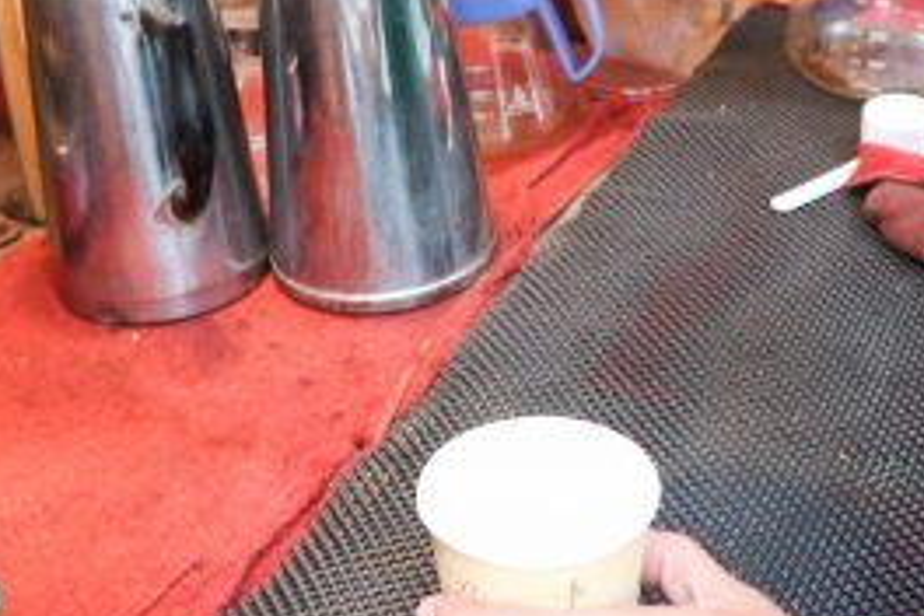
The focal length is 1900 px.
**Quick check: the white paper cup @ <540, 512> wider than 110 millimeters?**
no

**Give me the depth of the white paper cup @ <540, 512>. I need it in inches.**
about 24.8 inches

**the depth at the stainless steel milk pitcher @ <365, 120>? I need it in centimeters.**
about 78.2 centimeters

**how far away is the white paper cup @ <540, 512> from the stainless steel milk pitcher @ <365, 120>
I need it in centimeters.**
about 21.3 centimeters

